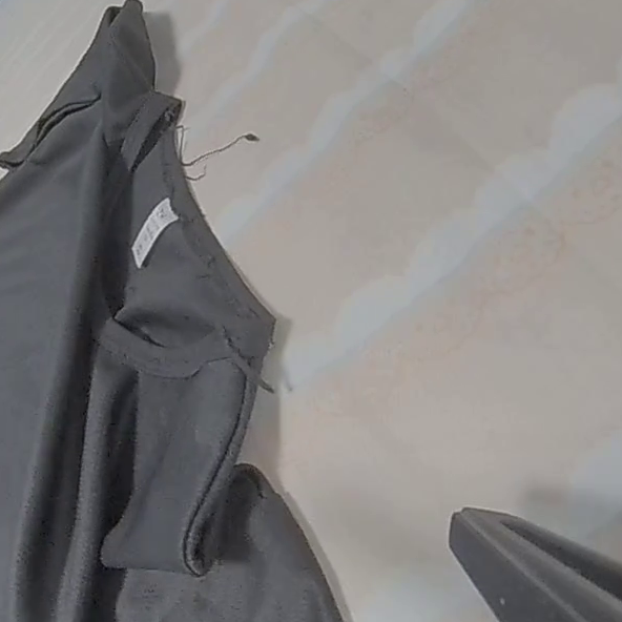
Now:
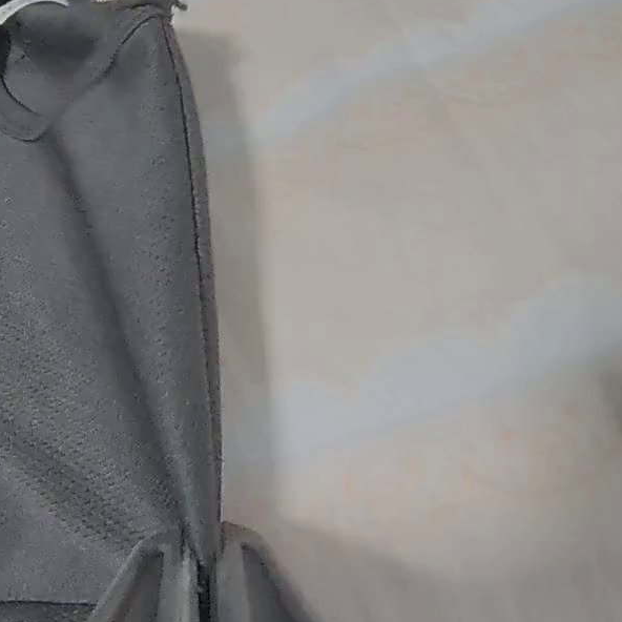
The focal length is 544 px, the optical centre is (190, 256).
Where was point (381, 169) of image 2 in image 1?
[528, 306]
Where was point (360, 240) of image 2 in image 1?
[531, 374]
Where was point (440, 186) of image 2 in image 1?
[583, 307]
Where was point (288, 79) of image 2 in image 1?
[416, 240]
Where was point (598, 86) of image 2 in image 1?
out of view
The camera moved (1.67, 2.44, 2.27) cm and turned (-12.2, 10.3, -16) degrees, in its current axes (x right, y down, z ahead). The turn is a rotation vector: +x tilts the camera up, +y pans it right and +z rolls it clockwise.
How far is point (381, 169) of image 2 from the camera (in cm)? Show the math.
Match in image 1: (528, 306)
Lens distortion: too large to triangulate
Depth by eye ≈ 11.8 cm
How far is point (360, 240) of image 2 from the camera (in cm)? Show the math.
Match in image 1: (531, 374)
Lens distortion: too large to triangulate
Depth by eye ≈ 11.3 cm
